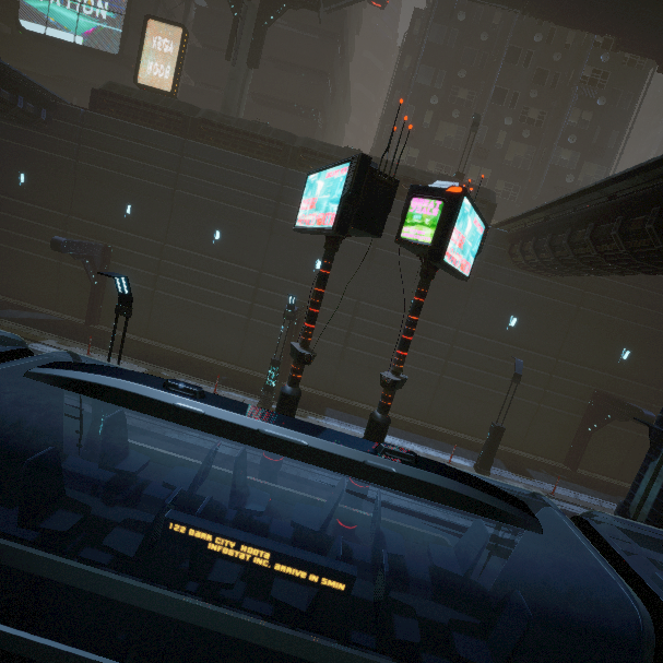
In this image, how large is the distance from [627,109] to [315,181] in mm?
34208

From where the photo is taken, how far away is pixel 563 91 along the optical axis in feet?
90.9

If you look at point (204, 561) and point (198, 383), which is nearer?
point (204, 561)

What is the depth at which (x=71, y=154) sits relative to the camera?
66.9ft

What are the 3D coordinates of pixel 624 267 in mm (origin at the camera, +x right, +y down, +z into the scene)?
(10221, -2253, 12055)

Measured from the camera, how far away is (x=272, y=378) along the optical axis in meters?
16.7

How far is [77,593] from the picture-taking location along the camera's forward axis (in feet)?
17.6

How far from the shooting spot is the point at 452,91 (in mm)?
28716

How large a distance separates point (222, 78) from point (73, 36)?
42.1 feet

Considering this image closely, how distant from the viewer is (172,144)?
1988cm

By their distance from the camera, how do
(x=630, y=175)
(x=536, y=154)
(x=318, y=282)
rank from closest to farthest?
1. (x=318, y=282)
2. (x=630, y=175)
3. (x=536, y=154)

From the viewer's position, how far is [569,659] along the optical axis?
4.08 meters

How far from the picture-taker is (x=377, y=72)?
70531 mm

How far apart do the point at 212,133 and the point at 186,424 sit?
2080 centimetres

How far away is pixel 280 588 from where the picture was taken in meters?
3.93

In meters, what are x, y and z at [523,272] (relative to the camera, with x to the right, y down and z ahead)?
(10.87, -3.34, 19.61)

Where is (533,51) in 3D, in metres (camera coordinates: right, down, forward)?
(15.47, -21.41, 26.49)

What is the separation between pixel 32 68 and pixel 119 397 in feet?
140

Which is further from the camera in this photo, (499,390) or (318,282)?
(499,390)

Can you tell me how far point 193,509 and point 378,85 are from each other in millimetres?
87627

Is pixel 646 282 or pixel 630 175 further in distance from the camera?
pixel 646 282

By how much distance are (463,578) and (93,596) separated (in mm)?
5537

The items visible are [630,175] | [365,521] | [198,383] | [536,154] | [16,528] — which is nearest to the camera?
[16,528]
